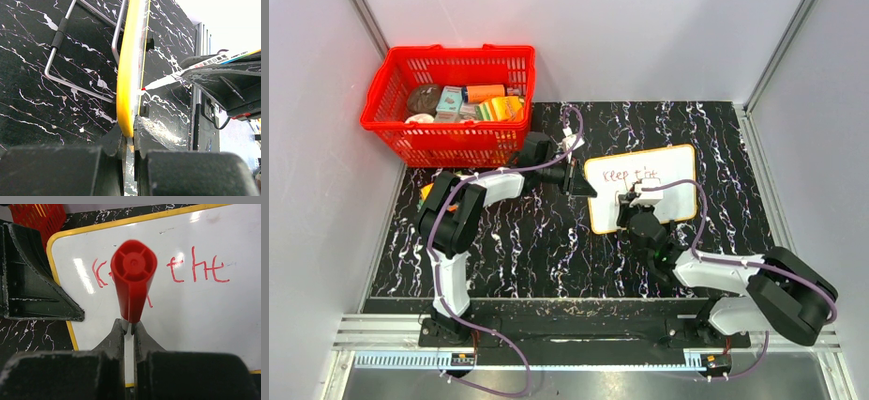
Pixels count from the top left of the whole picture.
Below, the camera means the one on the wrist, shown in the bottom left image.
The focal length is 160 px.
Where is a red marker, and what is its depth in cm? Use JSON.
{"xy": [134, 282], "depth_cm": 5.3}
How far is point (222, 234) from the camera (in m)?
0.166
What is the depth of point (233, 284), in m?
0.178
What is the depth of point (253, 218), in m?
0.160
